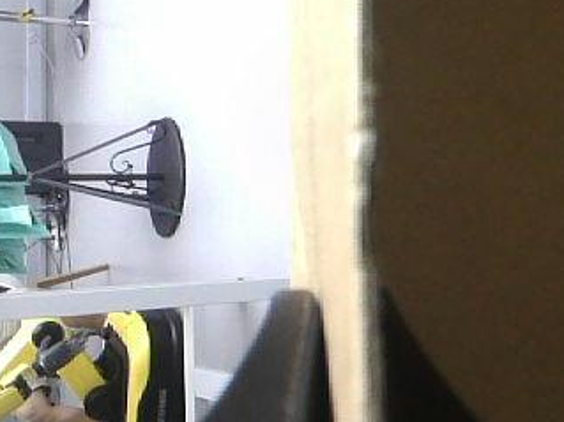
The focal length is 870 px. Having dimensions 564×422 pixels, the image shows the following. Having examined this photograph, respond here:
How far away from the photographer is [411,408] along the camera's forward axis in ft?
0.286

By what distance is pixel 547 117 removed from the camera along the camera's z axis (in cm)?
14.4

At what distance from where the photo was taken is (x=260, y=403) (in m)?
0.090

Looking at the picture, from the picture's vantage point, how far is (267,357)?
9.9 cm

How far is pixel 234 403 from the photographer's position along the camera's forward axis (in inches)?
3.55

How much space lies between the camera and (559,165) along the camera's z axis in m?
0.145

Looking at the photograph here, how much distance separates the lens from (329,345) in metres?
0.103
